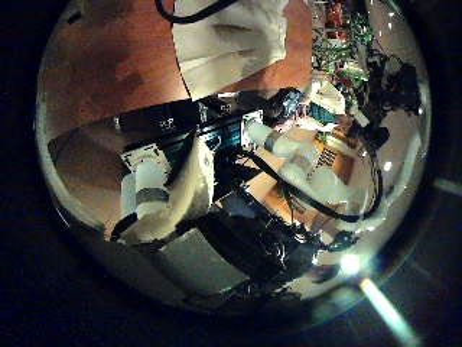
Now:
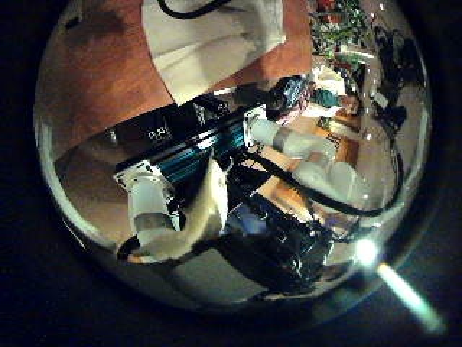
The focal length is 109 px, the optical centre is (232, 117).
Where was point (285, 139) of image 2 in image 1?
[275, 140]
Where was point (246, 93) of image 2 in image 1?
[246, 98]
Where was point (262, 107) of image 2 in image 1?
[259, 112]
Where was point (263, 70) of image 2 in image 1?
[265, 80]
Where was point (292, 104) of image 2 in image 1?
[289, 114]
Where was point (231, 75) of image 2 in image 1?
[237, 82]
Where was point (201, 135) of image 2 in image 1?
[203, 129]
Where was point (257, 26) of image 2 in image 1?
[262, 43]
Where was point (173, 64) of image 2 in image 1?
[194, 68]
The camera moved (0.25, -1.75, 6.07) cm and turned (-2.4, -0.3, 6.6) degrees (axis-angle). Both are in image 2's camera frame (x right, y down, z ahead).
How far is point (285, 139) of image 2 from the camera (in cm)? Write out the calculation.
Match in image 1: (275, 140)
Lens distortion: small
With the camera's turn undone = (275, 140) rotated by (2.4, 0.3, -6.6) degrees = (277, 130)
Shift in y = 130 - 139 = -9 px, too small to triangulate
Depth ≈ 32.4 cm
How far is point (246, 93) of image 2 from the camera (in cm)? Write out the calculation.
Match in image 1: (246, 98)
Lens distortion: small
With the camera's turn undone = (246, 98) rotated by (2.4, 0.3, -6.6) degrees = (244, 92)
Shift in x = 244 - 246 = -2 px, too small to triangulate
Depth ≈ 92.0 cm
